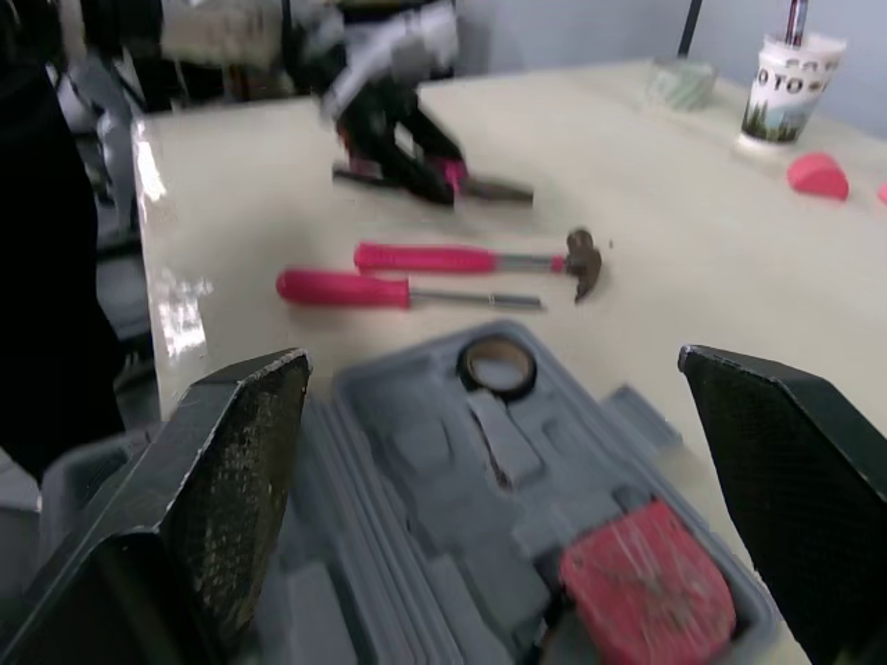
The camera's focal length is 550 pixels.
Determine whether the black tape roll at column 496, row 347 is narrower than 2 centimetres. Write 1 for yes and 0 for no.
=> 0
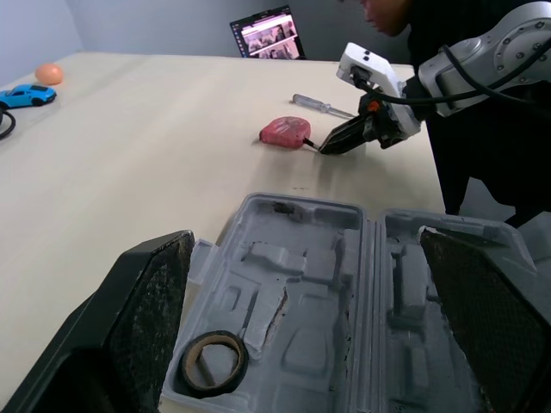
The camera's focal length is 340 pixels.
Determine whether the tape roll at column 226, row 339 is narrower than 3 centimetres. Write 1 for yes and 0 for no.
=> 0
